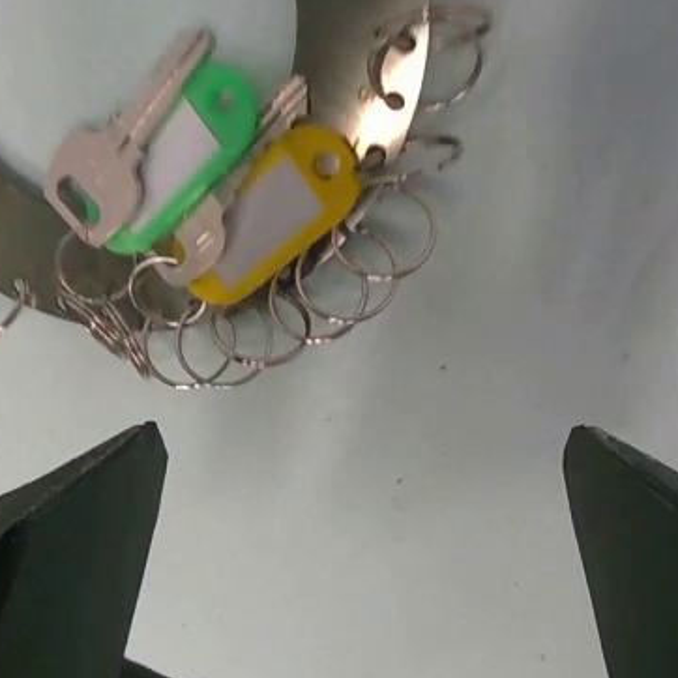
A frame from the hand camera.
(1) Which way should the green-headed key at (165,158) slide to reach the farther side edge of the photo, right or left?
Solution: Right
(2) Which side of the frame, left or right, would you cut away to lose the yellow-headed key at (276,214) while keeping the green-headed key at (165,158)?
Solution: Right
